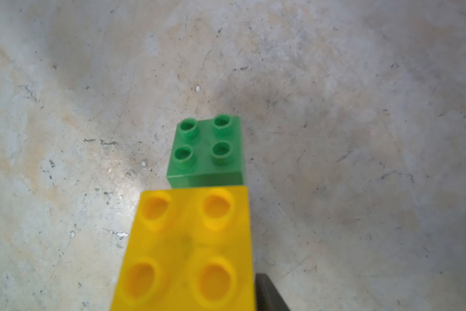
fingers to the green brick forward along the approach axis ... 14 mm.
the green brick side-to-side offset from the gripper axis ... Left 8 mm.
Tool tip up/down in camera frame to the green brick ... Up.
